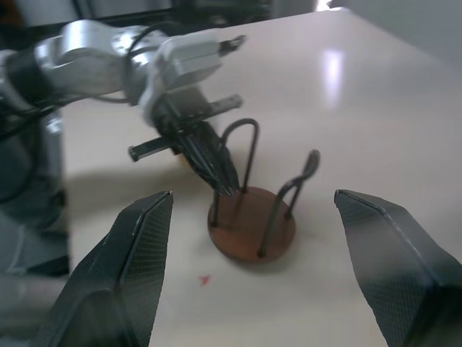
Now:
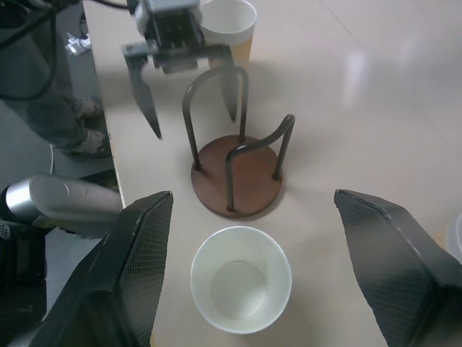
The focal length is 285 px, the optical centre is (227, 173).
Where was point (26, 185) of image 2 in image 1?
out of view
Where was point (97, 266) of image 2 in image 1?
on the gripper
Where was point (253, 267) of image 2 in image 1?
out of view
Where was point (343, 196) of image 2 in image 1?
on the gripper
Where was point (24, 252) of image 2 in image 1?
out of view
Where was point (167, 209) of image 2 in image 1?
on the gripper
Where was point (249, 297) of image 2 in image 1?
out of view
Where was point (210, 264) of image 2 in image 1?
out of view
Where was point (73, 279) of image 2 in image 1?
on the gripper
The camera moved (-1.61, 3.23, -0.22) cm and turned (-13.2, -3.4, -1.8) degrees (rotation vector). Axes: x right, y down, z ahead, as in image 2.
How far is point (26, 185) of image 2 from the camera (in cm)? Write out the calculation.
Match in image 1: out of view, so can't triangulate
Depth ≈ 39.1 cm
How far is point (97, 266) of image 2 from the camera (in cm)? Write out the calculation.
Match in image 1: it moves with the camera, so can't triangulate
Depth ≈ 6.2 cm
